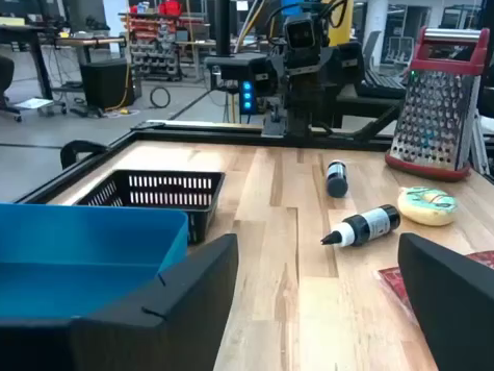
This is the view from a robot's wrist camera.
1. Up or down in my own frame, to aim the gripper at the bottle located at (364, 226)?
down
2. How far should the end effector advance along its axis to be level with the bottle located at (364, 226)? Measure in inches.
about 10.6 in
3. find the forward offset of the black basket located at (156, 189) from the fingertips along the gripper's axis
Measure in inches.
about 13.5 in
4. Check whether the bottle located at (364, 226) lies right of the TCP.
yep
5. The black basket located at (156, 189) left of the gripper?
yep
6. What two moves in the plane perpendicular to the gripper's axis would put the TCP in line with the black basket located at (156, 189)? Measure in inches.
left 7.8 in and down 4.2 in
